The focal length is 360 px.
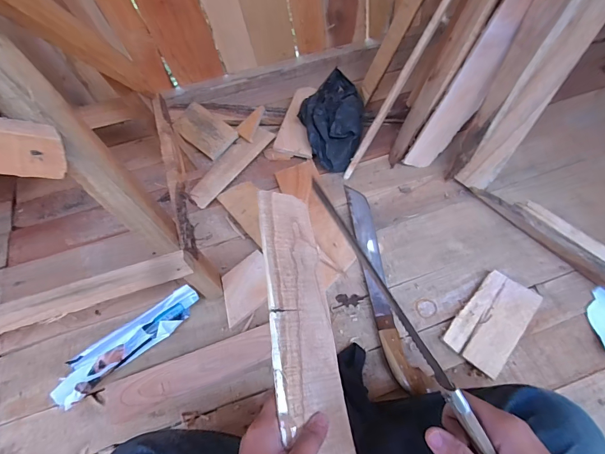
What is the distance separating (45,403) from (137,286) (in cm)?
30.5

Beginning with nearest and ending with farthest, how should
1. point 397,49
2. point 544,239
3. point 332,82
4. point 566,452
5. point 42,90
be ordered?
point 42,90 < point 566,452 < point 544,239 < point 397,49 < point 332,82

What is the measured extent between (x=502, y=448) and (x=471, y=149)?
0.607 meters

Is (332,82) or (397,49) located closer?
(397,49)

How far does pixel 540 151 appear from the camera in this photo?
0.812 meters

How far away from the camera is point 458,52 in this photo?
680 millimetres

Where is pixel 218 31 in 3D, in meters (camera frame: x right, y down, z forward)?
(-0.212, -0.498, 0.892)

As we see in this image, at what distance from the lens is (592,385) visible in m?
0.581

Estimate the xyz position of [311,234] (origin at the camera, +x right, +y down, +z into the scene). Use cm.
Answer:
(1.1, 0.8, 42.8)

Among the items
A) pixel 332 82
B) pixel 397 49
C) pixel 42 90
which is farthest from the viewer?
pixel 332 82

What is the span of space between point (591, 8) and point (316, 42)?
0.640 m

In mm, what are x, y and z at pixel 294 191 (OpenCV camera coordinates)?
(-17, -80, 796)

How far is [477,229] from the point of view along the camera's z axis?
73.8 centimetres

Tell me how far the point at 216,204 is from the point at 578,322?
73.9cm

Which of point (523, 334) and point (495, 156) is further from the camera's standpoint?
point (495, 156)

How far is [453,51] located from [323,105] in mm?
291

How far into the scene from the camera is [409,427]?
473 mm

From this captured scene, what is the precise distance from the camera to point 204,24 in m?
0.865

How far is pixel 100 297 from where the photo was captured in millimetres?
533

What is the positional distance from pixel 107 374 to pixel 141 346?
0.063m

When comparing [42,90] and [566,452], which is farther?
[566,452]

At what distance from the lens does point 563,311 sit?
0.642 m

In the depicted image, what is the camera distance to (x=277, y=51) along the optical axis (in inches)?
39.27
